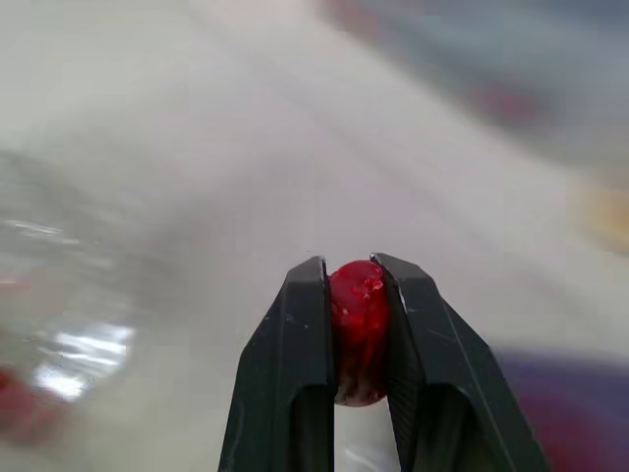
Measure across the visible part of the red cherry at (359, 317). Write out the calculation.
True span: about 3.0 cm
Edge pixels: (357, 261), (364, 405)
Span in the image = sqrt((364 - 357)^2 + (405 - 261)^2) = 144 px
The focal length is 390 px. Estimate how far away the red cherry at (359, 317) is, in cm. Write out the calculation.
Distance = focal length * true span / span in the image = 390 * 3.0 / 144 = 8.1 cm
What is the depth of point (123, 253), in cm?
26.9
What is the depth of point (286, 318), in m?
0.07
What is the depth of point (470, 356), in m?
0.06
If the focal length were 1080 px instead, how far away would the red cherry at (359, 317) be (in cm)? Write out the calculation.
Distance = focal length * true span / span in the image = 1080 * 3.0 / 144 = 22.5 cm
